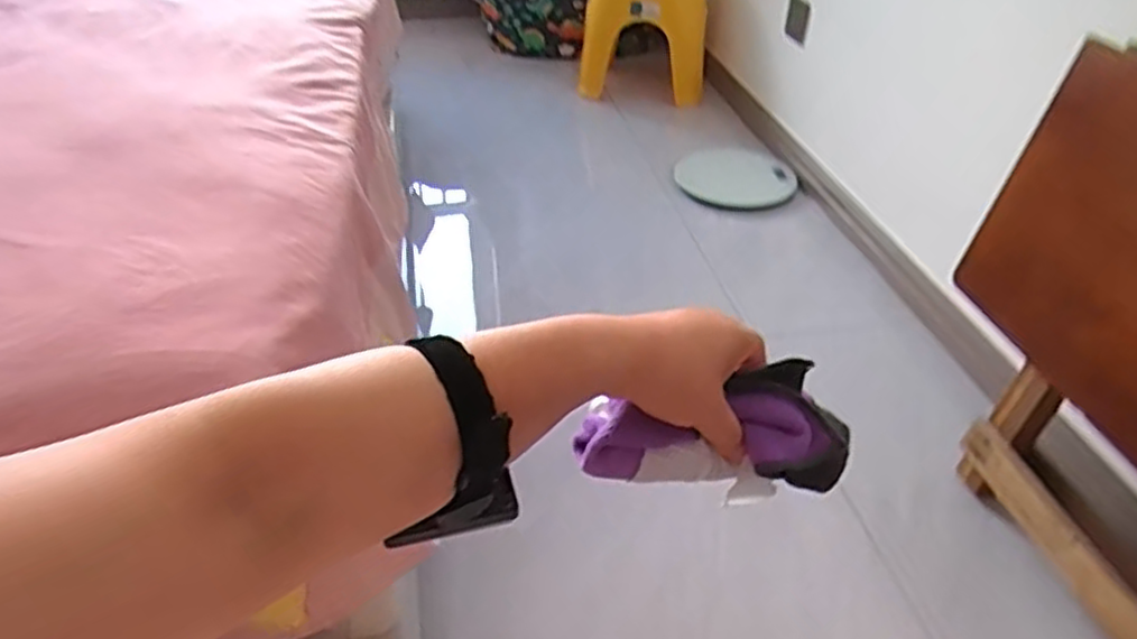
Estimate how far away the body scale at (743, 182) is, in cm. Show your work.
Edge pixels: (672, 173), (798, 185)
Physical span ≈ 29.4 cm
Span in pixels = √((798 - 672)² + (185 - 173)²) = 127 px
Focal length ≈ 800 px
Distance from the camera = focal length × physical span / span in pixels = 800 × 29.4 / 127 = 185.2 cm
